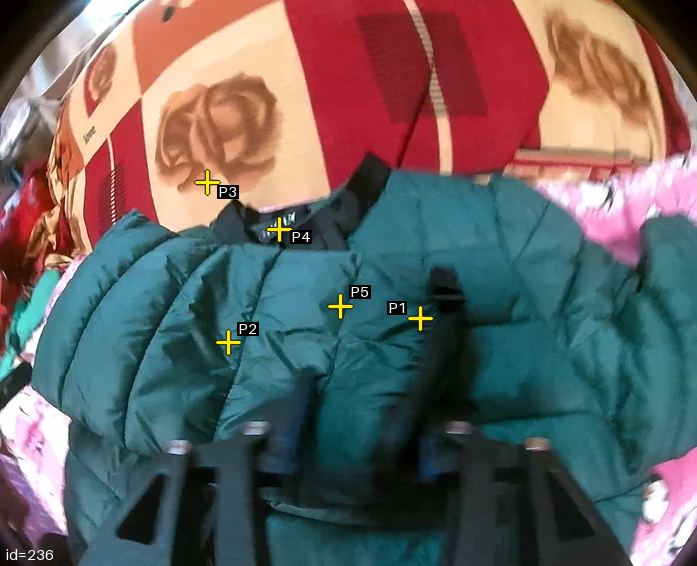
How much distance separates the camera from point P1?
approx. 0.118 m
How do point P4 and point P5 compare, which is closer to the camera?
point P5
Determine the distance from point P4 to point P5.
approx. 0.111 m
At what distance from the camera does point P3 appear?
approx. 0.265 m
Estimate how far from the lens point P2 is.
approx. 0.121 m
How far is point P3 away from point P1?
approx. 0.296 m
